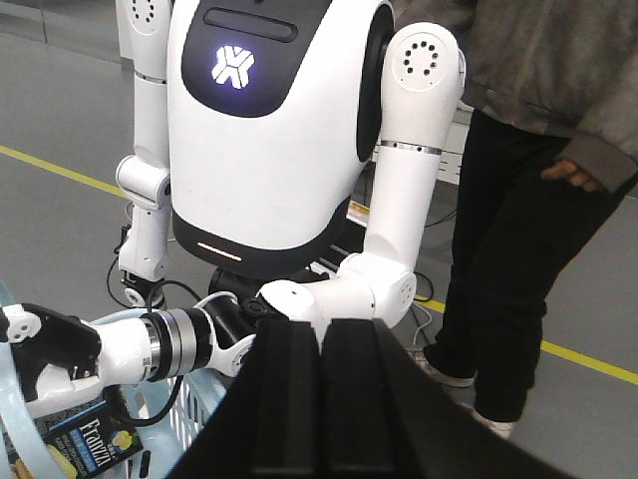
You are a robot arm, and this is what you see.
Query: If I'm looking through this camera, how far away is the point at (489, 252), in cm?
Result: Approximately 111.6 centimeters.
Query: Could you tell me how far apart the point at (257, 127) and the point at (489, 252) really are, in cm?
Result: Approximately 69.9 centimeters.
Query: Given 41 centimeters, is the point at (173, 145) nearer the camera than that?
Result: Nope.
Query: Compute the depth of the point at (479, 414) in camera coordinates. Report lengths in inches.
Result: Approximately 53.4 inches.
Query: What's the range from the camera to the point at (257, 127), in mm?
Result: Approximately 634 millimeters.
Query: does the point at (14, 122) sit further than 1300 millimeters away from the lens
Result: Yep.
